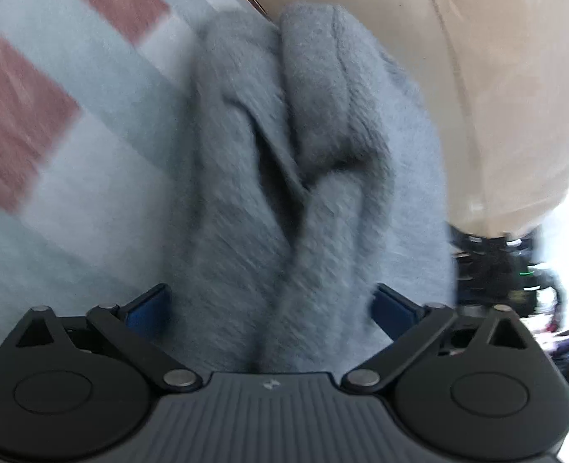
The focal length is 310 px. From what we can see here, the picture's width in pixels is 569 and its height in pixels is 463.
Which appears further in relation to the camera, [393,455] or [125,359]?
[125,359]

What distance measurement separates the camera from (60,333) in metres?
0.072

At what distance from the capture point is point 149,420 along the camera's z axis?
4.8cm

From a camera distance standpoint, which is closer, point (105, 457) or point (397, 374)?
point (105, 457)

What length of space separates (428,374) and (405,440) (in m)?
0.021

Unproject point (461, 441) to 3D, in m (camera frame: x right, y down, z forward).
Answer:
(0.034, 0.039, 0.041)

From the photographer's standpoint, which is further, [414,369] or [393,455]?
[414,369]

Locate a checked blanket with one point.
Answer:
(36, 157)

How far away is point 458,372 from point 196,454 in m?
0.060

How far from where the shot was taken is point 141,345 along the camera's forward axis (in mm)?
76

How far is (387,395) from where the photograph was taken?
64 millimetres

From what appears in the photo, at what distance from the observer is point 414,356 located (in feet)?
0.239

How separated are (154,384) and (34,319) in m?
0.054

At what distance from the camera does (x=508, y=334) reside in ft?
0.258

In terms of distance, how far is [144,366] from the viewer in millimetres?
67

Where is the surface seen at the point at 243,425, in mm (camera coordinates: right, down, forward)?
(-7, 36, 50)

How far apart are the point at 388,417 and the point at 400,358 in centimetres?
2.3

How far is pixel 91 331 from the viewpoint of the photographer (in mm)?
84
